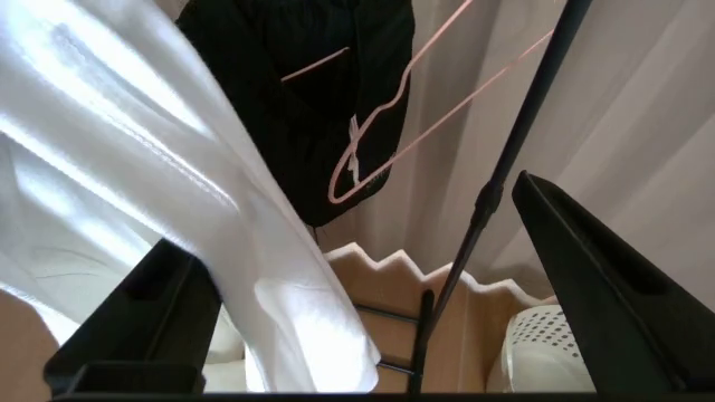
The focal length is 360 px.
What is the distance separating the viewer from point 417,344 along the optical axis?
1183 millimetres

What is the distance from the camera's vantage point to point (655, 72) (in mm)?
588

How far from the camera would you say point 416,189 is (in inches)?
40.01

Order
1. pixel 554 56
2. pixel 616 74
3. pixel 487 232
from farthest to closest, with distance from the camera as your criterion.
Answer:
pixel 487 232
pixel 616 74
pixel 554 56

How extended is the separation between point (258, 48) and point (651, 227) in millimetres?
968

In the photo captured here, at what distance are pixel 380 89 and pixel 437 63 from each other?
23.0 cm

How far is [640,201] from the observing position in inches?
31.74

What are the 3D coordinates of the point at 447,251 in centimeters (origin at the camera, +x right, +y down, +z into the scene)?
(29.7, 16.8, 119.8)

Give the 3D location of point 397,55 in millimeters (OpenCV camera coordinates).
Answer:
(57, -212, 524)

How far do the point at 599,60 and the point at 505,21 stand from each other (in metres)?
0.175

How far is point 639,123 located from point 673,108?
2.02 inches

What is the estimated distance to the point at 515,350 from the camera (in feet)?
3.794

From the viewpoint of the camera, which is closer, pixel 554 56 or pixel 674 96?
pixel 554 56

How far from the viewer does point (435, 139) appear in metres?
0.842

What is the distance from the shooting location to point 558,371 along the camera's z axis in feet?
3.700

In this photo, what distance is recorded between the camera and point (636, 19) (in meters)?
0.540

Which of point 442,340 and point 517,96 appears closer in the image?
point 517,96

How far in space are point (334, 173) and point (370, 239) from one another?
2.121 ft

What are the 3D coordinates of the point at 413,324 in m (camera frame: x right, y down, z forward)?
(0.195, 0.427, 1.250)

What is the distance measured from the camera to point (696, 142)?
66.1 centimetres

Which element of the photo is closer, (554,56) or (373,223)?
(554,56)

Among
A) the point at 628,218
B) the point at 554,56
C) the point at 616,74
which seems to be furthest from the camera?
the point at 628,218

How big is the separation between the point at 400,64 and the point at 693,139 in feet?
1.869
